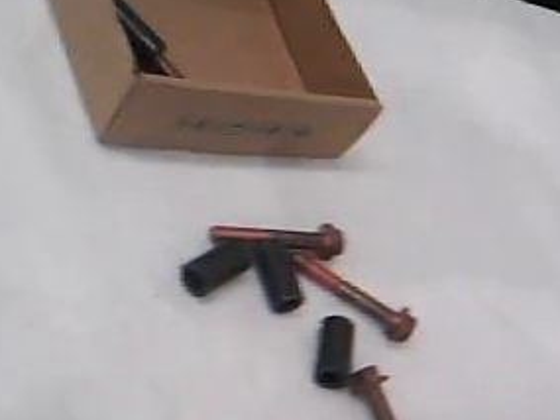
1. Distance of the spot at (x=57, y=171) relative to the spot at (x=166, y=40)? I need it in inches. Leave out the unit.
4.9
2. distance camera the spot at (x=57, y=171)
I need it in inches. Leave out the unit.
18.8
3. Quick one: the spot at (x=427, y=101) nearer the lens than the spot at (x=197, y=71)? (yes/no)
No
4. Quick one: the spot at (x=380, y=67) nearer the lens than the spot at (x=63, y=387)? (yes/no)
No
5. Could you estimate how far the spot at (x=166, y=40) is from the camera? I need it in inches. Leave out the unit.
22.2
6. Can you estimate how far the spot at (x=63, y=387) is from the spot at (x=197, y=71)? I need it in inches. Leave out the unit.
8.5
